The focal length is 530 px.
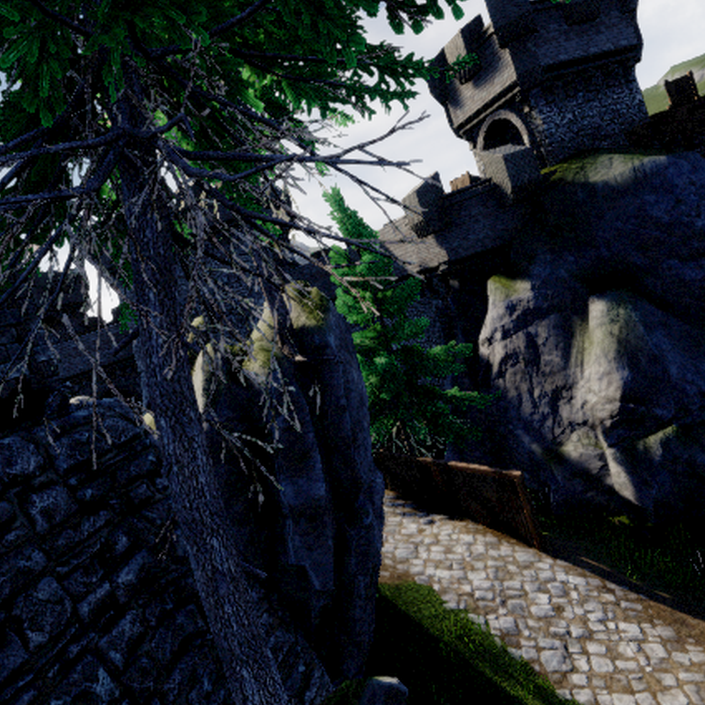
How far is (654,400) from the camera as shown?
15.9 meters

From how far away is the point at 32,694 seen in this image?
4.06 meters

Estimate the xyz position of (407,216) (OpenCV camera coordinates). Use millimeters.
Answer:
(2187, -5702, 22076)

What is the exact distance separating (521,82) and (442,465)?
49.0ft

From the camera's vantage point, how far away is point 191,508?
2971mm

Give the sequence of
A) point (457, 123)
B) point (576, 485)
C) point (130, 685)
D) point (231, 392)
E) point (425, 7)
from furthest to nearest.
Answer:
point (457, 123), point (576, 485), point (231, 392), point (130, 685), point (425, 7)

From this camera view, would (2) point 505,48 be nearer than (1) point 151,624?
No

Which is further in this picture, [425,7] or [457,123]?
[457,123]

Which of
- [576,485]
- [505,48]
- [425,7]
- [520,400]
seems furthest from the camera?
[505,48]

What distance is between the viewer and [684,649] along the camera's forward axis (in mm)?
10547

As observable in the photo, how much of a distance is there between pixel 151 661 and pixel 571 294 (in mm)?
16753

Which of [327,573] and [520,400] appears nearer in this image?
[327,573]

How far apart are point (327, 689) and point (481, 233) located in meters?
17.4

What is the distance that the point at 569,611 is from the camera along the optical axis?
11.7 meters

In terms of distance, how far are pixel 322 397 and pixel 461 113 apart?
69.1ft

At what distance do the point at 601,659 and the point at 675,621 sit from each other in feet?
6.18

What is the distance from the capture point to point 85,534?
16.5ft

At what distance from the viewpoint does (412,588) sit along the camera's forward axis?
12.5 m

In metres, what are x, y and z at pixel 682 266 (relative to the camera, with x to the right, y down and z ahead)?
(10.26, -2.77, 17.61)

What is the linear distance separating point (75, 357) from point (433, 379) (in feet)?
88.9

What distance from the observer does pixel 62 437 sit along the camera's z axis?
5405mm

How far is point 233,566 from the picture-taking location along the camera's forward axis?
9.98 ft

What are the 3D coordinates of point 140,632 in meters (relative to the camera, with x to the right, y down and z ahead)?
(-2.10, 2.73, 5.20)
